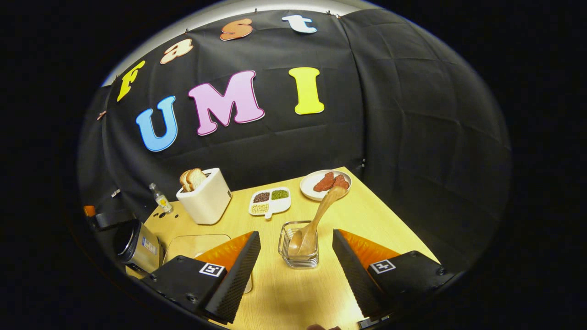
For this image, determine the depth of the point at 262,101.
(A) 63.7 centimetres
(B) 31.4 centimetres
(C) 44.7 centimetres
A
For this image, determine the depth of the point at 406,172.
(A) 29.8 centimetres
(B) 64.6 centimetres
B
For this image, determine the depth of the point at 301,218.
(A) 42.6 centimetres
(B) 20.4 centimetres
A
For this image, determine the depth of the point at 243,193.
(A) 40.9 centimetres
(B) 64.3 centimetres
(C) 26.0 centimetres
B
